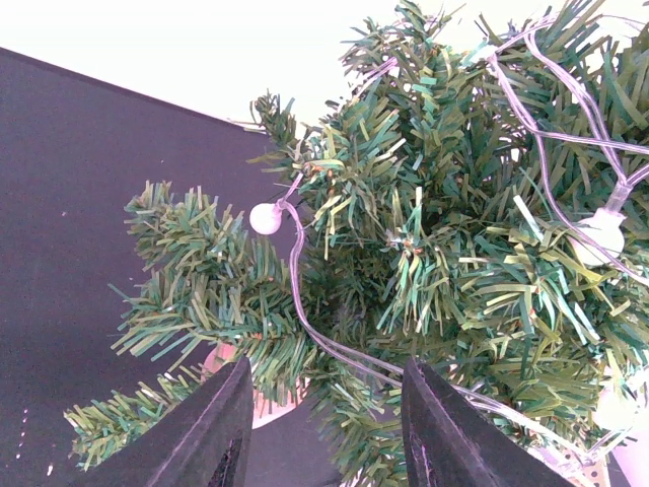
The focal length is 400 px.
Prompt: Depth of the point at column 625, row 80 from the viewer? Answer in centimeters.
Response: Approx. 13 cm

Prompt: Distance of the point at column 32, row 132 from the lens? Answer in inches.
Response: Approx. 15 in

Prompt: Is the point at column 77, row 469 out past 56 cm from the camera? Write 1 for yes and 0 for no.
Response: 0

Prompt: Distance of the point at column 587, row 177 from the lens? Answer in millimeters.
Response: Approx. 131 mm

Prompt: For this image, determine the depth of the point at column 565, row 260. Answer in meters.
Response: Approx. 0.12 m

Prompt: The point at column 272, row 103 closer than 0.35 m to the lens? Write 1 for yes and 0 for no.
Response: 1

